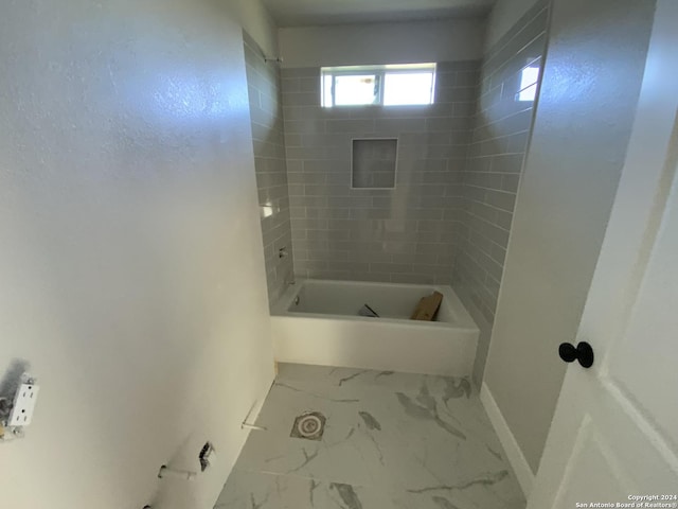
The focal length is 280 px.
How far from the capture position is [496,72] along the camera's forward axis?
1808 millimetres

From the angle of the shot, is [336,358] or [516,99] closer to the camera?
[516,99]

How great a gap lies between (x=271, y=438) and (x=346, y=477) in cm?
47

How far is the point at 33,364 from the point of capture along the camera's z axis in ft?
1.82

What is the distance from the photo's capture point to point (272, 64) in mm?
2059

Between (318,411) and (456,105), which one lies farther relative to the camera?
(456,105)

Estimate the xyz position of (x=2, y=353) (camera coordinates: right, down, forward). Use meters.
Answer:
(-0.61, 0.18, 0.51)

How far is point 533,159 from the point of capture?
134cm

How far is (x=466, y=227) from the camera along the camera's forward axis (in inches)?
88.7

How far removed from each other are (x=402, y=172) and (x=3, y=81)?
2248 millimetres

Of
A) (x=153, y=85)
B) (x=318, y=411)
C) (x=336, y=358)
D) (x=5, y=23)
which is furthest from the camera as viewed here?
(x=336, y=358)

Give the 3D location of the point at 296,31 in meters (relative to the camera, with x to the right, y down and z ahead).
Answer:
(-0.32, -1.69, 2.13)

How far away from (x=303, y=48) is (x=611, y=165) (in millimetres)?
2141

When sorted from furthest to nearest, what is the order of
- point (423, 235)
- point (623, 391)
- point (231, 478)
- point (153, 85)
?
1. point (423, 235)
2. point (231, 478)
3. point (153, 85)
4. point (623, 391)

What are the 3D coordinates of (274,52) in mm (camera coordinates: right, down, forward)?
(-473, -1489, 2078)

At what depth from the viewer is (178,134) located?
969 millimetres

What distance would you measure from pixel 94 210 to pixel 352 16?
2.13 meters

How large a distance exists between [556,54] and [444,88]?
1.07 meters

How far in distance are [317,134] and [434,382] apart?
213 cm

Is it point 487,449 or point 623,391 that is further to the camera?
point 487,449

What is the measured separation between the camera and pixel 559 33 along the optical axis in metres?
1.18

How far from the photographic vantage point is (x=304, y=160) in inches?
95.8

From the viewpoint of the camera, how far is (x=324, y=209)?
2.55m
